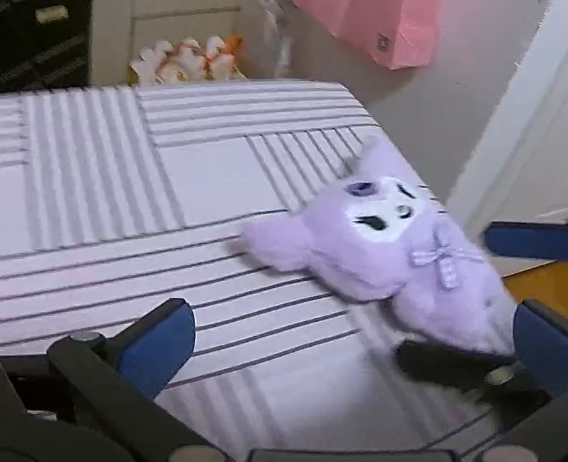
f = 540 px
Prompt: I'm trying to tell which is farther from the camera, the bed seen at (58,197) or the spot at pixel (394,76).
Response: The spot at pixel (394,76).

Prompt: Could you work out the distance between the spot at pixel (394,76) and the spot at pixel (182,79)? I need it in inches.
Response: Approx. 17 inches.

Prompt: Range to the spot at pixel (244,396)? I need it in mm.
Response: Approx. 195 millimeters.

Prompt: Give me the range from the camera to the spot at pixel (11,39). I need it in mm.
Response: Approx. 663 millimeters.

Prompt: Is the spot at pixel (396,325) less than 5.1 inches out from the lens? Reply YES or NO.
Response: NO.

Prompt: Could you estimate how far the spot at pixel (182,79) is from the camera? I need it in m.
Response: Approx. 1.04 meters.

